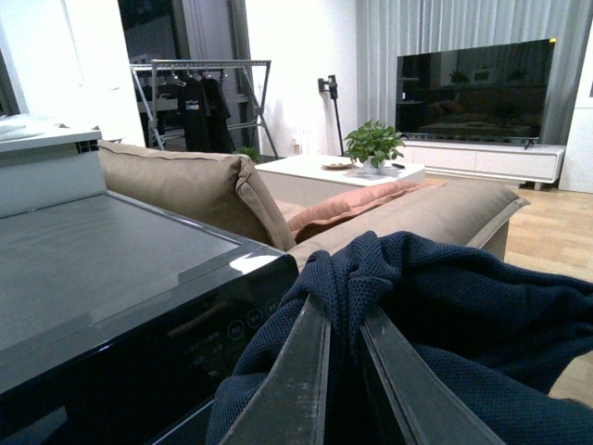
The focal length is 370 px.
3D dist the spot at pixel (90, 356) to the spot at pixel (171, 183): 618 mm
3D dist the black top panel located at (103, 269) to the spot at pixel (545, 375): 408 mm
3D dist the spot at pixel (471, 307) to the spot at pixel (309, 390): 57 mm
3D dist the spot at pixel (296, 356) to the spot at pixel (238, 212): 724 mm
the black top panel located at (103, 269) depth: 401 mm
